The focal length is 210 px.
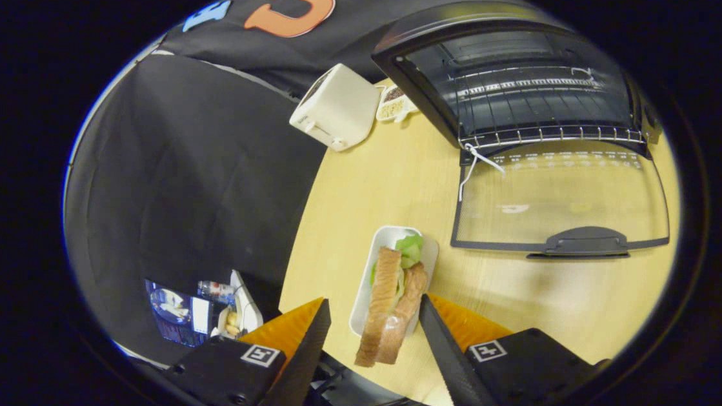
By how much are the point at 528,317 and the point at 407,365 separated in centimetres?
16.4

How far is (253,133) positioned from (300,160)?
0.25m

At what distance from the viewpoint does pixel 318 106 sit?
0.34m

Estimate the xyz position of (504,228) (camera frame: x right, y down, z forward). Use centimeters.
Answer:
(14.8, 2.8, 17.6)

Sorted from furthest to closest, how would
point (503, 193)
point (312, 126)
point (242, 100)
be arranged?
1. point (242, 100)
2. point (312, 126)
3. point (503, 193)

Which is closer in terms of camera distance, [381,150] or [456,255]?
[456,255]

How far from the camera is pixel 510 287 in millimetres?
148

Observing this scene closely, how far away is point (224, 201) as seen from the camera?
0.71m

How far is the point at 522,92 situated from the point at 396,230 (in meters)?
0.29

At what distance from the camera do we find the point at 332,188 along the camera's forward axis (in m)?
0.46

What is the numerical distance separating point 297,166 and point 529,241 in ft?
2.84

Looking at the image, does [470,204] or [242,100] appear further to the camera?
[242,100]

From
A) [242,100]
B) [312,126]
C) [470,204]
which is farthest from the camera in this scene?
[242,100]

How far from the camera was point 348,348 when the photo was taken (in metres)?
0.25

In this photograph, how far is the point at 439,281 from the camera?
208 millimetres

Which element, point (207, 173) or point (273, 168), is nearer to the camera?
point (207, 173)

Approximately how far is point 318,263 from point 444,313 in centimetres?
31.8

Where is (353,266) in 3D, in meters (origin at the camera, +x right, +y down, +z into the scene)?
(-0.013, 0.114, 0.314)

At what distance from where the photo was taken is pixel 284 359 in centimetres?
5.8

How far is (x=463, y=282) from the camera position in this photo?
0.19 metres

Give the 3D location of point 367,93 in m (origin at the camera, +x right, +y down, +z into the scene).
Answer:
(0.010, -0.293, 0.421)

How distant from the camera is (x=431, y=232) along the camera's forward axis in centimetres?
24.2

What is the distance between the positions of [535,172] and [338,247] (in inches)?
12.97
